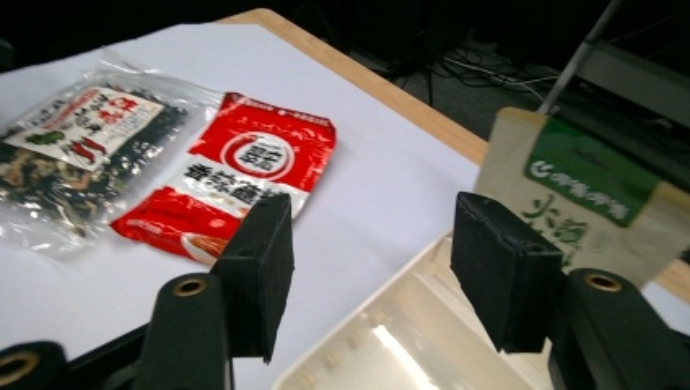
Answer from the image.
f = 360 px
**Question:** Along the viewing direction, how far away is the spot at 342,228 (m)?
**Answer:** 0.366 metres.

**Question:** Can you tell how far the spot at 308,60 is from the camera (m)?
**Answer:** 0.554 metres.

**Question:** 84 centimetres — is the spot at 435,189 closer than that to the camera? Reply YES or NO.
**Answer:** YES.

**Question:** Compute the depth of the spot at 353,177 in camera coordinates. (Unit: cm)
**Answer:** 41.0 centimetres.

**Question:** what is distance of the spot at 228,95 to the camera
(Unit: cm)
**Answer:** 43.6 centimetres.

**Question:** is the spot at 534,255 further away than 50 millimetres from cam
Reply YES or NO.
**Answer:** YES.

